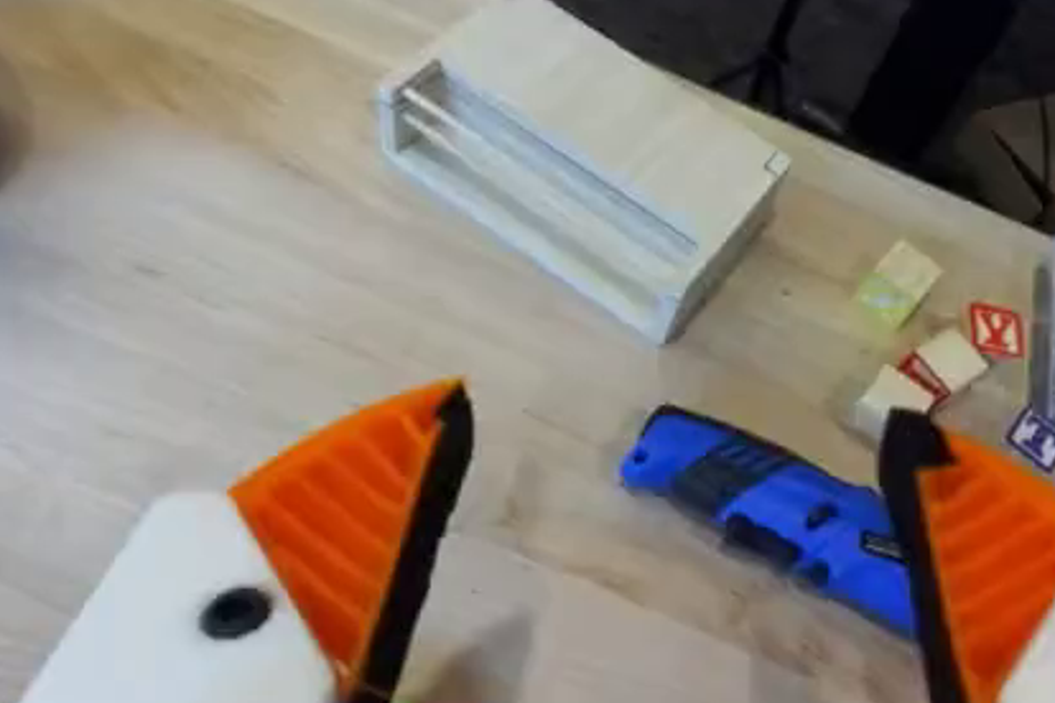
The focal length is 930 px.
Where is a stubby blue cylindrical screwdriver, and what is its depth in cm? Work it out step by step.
Position in the image: (760, 518)
Endpoints: (761, 559), (811, 465)
Size in the image = √((811 - 761)² + (559 - 465)²) = 106 px
True size ≈ 5.0 cm
Distance from the camera = focal length × true size / size in the image = 930 × 5.0 / 106 = 43.9 cm
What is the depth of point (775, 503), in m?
0.409
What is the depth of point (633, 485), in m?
0.424
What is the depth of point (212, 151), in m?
0.480
